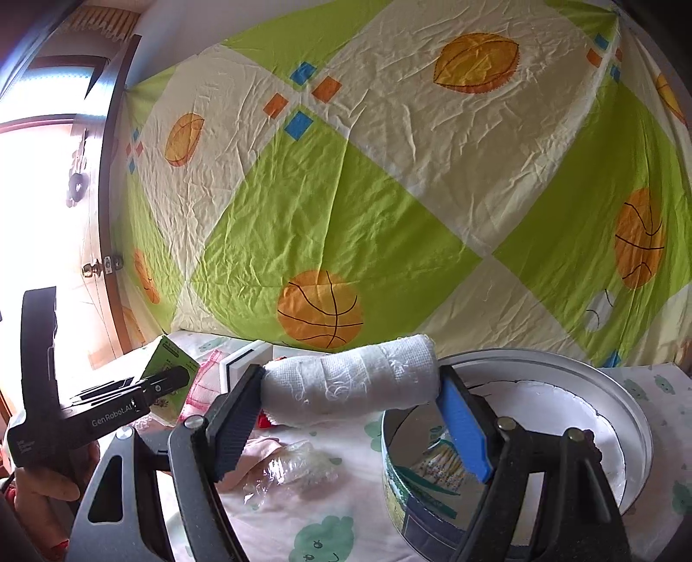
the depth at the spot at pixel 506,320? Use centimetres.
35.0 centimetres
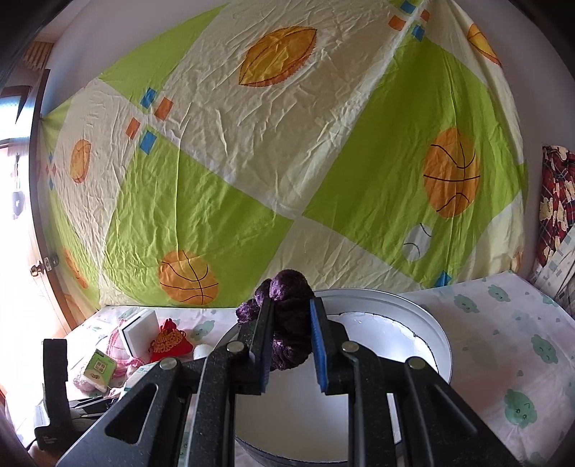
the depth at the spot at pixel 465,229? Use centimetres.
32.6 centimetres
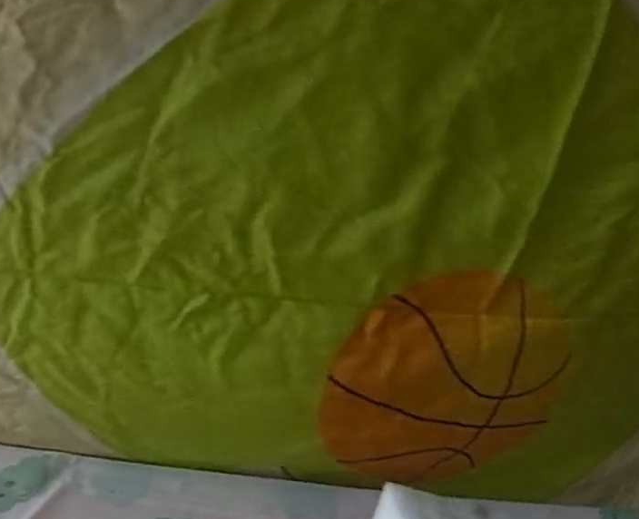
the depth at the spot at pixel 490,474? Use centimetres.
33.5 centimetres
